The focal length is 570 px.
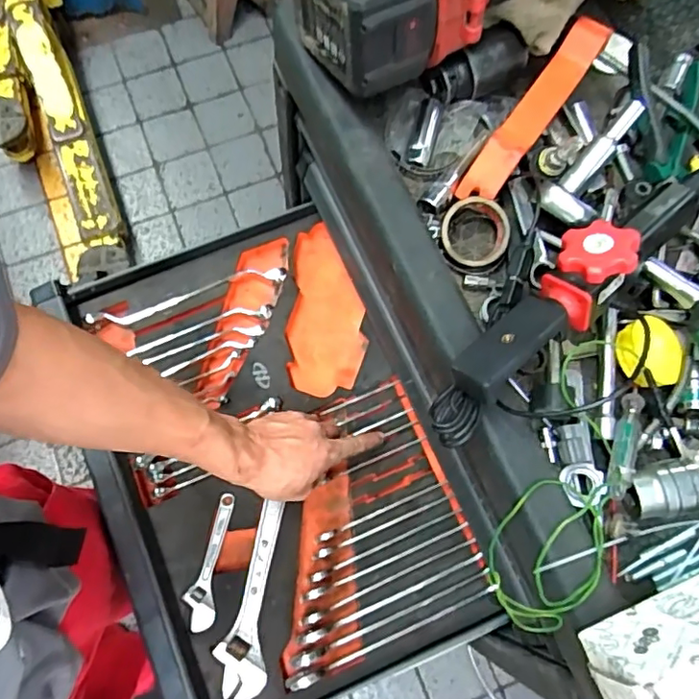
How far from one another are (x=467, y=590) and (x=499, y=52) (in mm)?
529

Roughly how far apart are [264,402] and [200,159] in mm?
1203

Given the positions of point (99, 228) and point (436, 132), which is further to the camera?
point (99, 228)

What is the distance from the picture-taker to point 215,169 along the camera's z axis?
65.50 inches

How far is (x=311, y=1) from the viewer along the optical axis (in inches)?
18.39

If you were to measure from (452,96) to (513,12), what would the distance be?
0.08 metres

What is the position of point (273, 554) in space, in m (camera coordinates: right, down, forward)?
(-0.087, 0.234, 0.637)

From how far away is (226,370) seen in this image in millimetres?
708

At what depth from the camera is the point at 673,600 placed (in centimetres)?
37.0

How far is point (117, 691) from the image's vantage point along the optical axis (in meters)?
0.91

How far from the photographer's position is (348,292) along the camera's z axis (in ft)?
2.55

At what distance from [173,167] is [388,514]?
4.450 feet

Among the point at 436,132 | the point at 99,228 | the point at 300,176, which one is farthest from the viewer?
the point at 99,228

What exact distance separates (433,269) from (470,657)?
1.11 meters

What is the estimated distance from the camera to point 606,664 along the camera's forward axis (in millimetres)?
344

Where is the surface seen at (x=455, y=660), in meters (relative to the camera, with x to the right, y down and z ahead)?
(0.236, 0.697, 1.260)

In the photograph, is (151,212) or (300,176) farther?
(151,212)

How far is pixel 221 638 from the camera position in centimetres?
59.2

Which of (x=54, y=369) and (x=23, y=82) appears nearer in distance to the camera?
(x=54, y=369)

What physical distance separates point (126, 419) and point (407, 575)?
0.37 meters

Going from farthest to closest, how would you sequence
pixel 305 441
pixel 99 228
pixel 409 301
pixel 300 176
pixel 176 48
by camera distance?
pixel 176 48
pixel 99 228
pixel 300 176
pixel 305 441
pixel 409 301

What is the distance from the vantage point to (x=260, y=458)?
21.13 inches

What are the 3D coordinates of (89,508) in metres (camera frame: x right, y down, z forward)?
(-0.284, 0.173, 0.603)
